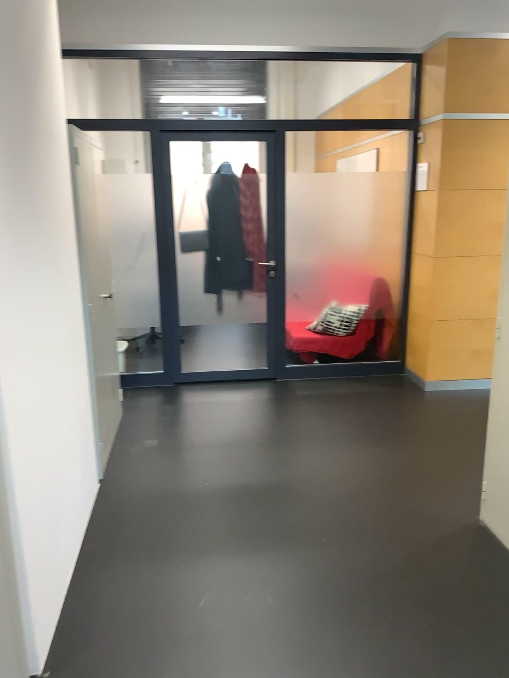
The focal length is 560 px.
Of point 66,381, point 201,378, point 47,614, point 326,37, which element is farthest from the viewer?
point 201,378

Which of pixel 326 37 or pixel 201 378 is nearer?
pixel 326 37

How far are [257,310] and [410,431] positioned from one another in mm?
1717

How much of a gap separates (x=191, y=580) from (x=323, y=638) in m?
0.60

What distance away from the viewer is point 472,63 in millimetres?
4102

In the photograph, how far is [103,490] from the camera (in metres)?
3.04

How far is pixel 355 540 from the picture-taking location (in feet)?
8.44

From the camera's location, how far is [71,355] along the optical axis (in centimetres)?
245

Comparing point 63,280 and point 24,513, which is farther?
point 63,280

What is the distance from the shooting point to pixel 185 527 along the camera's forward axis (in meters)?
2.69

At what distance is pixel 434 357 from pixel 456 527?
87.9 inches

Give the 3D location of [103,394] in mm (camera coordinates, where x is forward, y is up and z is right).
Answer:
(3326, -373, -885)

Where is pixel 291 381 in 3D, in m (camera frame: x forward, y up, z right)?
(4.84, -0.43, 0.33)

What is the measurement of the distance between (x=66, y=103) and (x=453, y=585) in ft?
12.8

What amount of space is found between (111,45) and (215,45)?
80 cm

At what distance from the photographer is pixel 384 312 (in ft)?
16.3

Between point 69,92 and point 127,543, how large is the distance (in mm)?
3227

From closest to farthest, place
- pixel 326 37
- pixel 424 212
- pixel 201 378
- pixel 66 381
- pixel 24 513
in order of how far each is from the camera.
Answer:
pixel 24 513, pixel 66 381, pixel 326 37, pixel 424 212, pixel 201 378

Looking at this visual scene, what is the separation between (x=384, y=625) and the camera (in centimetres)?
206

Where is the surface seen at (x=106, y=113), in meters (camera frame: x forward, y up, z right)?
(4.61, 1.78, -1.21)

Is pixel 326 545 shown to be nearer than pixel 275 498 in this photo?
Yes

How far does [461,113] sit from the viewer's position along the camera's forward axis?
13.6 feet

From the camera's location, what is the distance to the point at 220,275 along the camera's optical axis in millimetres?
4750
